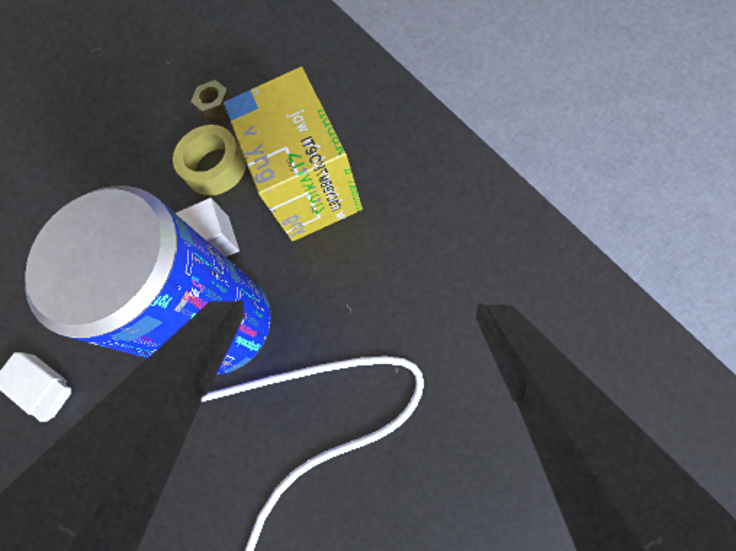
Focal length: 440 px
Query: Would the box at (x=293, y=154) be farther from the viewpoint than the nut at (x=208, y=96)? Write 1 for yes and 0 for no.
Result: 0
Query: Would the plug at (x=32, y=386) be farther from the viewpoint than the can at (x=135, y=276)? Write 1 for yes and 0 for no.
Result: 1
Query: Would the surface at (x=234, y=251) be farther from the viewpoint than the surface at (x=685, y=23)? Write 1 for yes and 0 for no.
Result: 0
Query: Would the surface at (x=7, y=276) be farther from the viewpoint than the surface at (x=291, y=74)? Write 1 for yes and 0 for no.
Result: 1
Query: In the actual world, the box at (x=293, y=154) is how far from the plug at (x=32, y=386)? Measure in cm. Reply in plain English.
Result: That's roughly 22.3 cm.
